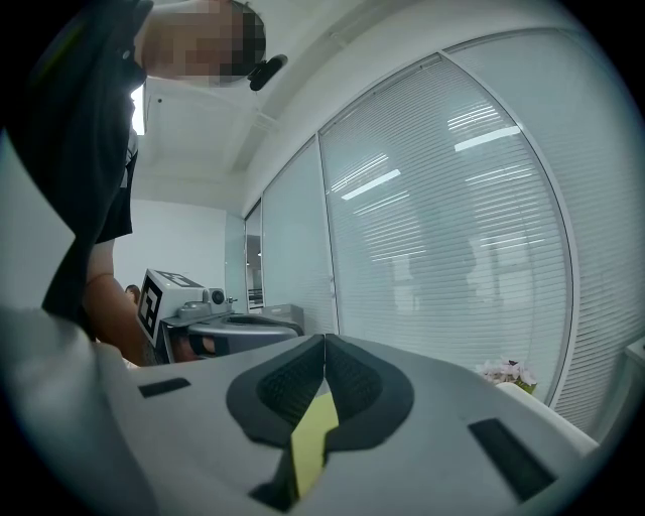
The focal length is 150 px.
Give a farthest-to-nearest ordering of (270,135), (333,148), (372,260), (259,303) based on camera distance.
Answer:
(259,303) > (270,135) > (333,148) > (372,260)

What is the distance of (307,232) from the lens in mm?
1091

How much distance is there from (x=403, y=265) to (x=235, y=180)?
3.106 metres

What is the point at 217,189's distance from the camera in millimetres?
2252

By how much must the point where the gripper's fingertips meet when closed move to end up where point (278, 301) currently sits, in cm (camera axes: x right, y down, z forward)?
(-42.4, 35.9, 127.9)

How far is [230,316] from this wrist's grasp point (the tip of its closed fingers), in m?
0.120

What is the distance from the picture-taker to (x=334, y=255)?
2.987 ft

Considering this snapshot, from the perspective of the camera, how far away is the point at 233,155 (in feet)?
6.823

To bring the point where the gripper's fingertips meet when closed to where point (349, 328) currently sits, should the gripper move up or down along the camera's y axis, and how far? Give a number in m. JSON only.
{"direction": "down", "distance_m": 0.343}

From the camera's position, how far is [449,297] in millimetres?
482

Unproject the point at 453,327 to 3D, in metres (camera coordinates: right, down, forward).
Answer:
(0.502, 0.268, 0.461)

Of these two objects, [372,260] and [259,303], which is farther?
[259,303]

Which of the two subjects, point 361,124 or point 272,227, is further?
point 272,227

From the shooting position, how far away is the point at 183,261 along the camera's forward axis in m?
1.805

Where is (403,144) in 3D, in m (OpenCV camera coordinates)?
(0.392, -0.562, 0.600)

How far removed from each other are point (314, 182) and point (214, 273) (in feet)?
6.794

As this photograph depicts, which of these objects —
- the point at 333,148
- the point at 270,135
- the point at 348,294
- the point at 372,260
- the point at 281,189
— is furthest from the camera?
the point at 270,135

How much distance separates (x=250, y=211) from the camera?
2174 mm

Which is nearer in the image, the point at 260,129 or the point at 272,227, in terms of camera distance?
the point at 272,227

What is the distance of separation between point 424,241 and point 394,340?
0.466 meters

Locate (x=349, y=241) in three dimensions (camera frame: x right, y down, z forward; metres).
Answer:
(0.139, -0.094, 0.834)

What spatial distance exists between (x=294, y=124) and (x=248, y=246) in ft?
6.136

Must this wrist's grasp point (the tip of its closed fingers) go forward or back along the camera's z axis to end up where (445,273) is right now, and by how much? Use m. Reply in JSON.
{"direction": "forward", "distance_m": 0.392}

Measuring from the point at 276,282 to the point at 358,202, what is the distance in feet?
3.424

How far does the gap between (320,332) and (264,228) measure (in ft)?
4.245

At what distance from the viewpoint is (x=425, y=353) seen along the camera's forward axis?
522 mm

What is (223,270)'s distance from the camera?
7.053 ft
